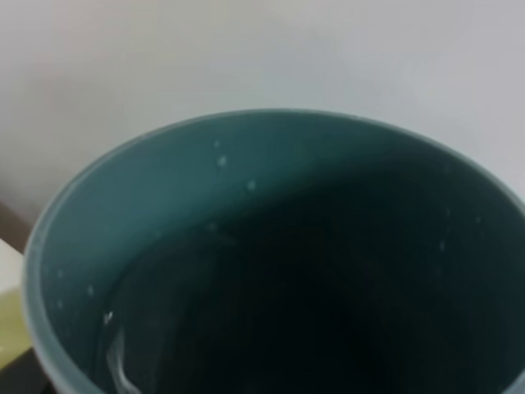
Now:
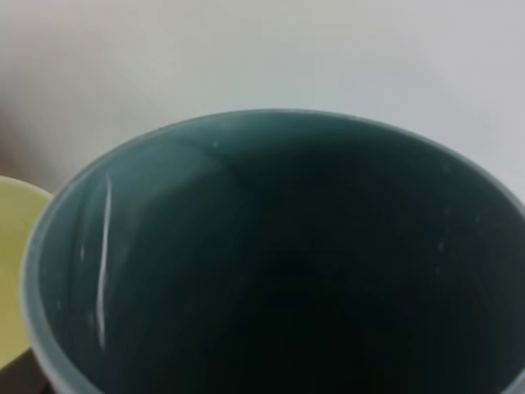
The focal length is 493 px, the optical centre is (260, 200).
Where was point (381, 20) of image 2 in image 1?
[329, 52]
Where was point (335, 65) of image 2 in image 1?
[306, 99]
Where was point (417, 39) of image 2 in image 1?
[366, 58]
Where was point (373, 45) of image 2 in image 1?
[331, 74]
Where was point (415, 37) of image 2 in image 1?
[364, 56]
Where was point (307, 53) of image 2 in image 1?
[278, 97]
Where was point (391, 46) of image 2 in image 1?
[347, 70]
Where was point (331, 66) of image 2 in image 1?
[303, 102]
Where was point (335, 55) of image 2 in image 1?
[302, 91]
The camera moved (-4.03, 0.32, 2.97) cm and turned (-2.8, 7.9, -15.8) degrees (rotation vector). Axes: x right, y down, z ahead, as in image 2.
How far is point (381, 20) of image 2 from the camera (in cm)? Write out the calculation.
Same point in image 1: (329, 52)
Lens distortion: small
Corrected for the turn = (329, 52) rotated by (2.8, -7.9, 15.8) degrees = (303, 43)
Disparity in x = 303 - 381 = -78 px
Pixels from centre = 303 - 260 = 43 px
Depth = (focal length × move right - pixels from centre × move ahead) / disparity = (493 × (-4.03) - 43 × 2.97) / (-78) = (-1986.79 - 127.71) / (-78) = -2114.5 / (-78) = 27.1 cm
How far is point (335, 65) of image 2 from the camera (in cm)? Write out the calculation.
Same point in image 1: (306, 99)
Lens distortion: small
Corrected for the turn = (306, 99) rotated by (2.8, -7.9, 15.8) degrees = (268, 82)
Disparity in x = 268 - 335 = -67 px
Pixels from centre = 268 - 260 = 8 px
Depth = (focal length × move right - pixels from centre × move ahead) / disparity = (493 × (-4.03) - 8 × 2.97) / (-67) = (-1986.79 - 23.76) / (-67) = -2010.55 / (-67) = 30.0 cm
